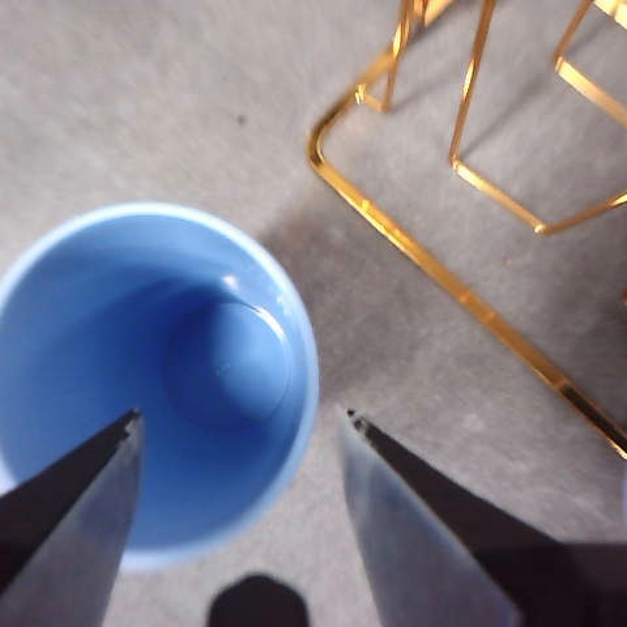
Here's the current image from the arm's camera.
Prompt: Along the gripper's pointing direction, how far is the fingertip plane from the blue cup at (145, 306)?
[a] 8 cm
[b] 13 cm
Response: [a]

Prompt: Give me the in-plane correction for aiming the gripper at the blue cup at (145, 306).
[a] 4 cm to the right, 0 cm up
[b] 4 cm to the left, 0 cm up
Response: [b]

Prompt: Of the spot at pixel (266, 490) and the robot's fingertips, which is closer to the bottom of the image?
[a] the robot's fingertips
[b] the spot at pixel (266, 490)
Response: [b]

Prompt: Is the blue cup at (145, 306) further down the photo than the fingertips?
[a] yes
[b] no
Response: [b]

